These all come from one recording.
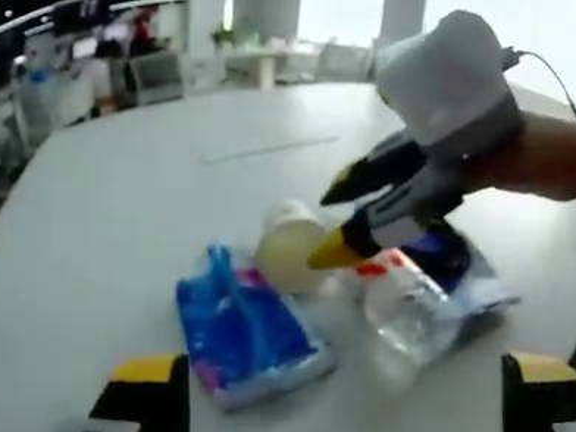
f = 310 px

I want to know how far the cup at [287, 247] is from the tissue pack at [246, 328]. approx. 80 mm
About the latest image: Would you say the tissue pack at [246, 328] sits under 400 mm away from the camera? yes
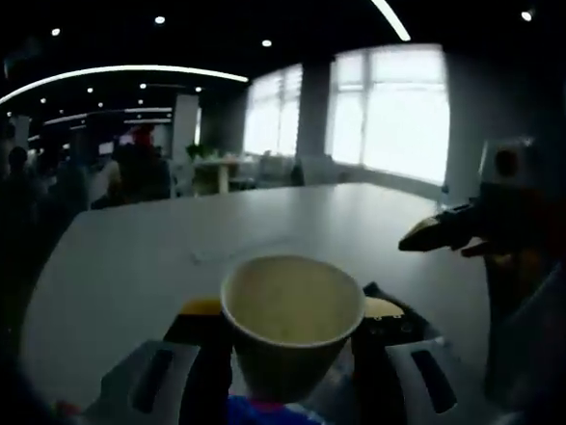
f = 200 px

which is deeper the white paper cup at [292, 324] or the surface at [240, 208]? the surface at [240, 208]
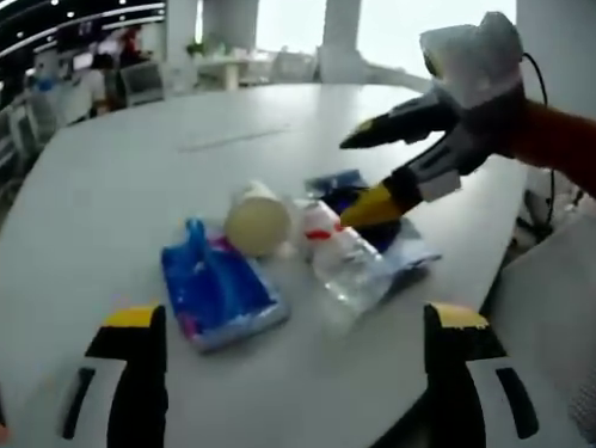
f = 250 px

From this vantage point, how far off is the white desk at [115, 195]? approx. 354 mm
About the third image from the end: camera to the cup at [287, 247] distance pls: approx. 263 mm
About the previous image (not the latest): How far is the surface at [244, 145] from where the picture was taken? approx. 4527 mm
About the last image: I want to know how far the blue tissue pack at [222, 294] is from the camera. approx. 203 mm
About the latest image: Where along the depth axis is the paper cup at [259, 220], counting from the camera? approx. 264 mm
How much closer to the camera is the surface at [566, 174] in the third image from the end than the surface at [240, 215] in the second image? 619 mm
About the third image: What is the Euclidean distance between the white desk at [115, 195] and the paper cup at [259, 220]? approx. 293 mm
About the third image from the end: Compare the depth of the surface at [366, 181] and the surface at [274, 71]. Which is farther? the surface at [274, 71]
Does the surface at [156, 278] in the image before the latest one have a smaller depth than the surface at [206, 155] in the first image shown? yes
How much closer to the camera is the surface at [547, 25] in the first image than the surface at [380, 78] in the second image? 680 mm
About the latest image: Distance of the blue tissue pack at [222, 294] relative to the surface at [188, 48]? approx. 3867 mm
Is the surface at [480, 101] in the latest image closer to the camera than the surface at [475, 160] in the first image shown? yes
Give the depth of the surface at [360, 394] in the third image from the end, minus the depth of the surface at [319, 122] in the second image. -2698 mm
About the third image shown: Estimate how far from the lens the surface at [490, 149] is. approx. 141 mm
